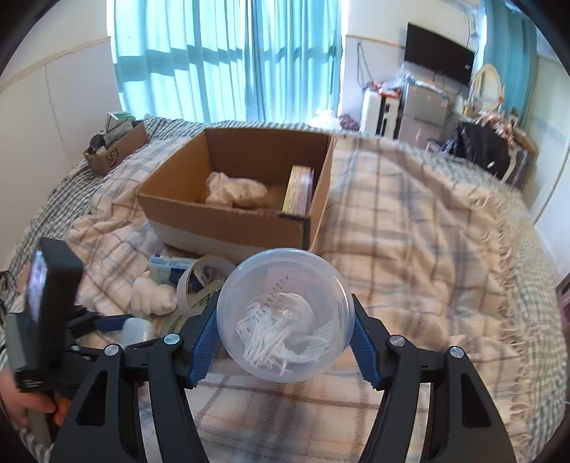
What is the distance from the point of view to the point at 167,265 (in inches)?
9.16

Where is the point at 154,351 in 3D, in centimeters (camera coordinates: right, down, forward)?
(-4.7, 4.1, 6.2)

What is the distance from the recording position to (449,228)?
0.27 metres

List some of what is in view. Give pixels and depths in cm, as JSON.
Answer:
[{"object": "crumpled white cloth", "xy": [235, 192], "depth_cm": 31.2}, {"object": "yellow pack", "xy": [298, 191], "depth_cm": 26.4}, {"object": "box", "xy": [228, 217], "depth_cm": 20.1}]

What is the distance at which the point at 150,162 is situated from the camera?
0.44m

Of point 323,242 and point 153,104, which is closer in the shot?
point 323,242

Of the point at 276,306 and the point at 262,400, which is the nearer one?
the point at 276,306

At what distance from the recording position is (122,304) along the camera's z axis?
0.762 feet

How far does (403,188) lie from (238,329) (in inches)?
13.78

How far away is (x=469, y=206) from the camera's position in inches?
10.88

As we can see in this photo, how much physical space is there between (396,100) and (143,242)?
73.97 inches

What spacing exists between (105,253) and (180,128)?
0.53 metres

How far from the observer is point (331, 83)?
1767 mm

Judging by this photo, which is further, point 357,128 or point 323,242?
point 357,128

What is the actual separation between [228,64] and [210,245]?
1907 mm

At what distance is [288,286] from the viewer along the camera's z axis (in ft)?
0.32

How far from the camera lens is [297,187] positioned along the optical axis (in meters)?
0.27

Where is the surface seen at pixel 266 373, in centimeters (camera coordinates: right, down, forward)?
(-0.8, 6.1, 8.7)
